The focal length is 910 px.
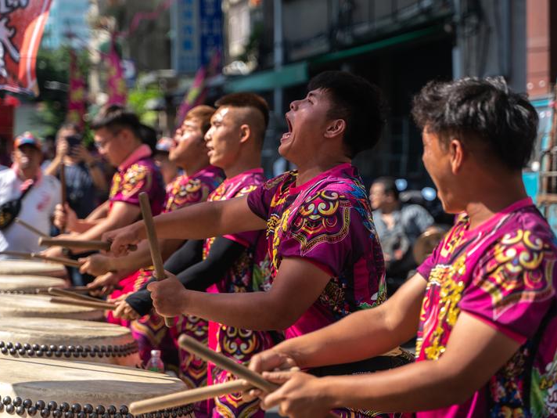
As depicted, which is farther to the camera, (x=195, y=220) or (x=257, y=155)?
(x=257, y=155)

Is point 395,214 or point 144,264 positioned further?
point 395,214

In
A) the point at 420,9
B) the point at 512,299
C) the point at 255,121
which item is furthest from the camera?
the point at 420,9

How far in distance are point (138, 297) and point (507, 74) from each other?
967 centimetres

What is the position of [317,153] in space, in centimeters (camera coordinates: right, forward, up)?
(14, 323, 20)

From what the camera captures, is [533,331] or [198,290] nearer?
[533,331]

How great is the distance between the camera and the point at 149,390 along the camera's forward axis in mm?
3160

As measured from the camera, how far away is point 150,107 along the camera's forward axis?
29.0 m

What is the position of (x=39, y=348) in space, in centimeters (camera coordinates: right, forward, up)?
(-98, 375, -57)

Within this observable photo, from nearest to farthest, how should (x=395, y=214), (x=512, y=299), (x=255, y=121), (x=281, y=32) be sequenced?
1. (x=512, y=299)
2. (x=255, y=121)
3. (x=395, y=214)
4. (x=281, y=32)

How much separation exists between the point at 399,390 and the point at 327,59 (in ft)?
52.1

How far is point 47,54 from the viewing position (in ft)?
123

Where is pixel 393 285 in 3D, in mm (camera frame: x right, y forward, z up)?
(1193, 9378, -789)

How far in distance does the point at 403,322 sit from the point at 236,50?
26.7m

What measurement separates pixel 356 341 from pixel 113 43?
18.5 metres

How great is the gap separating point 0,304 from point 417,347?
3037 mm

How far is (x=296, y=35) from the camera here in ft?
70.1

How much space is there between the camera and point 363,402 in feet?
6.75

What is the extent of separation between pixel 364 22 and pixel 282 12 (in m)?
4.08

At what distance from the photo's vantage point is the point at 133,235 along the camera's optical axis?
12.7ft

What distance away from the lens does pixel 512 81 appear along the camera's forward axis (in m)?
12.9

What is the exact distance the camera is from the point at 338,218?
290 cm

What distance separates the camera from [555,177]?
7.14 m
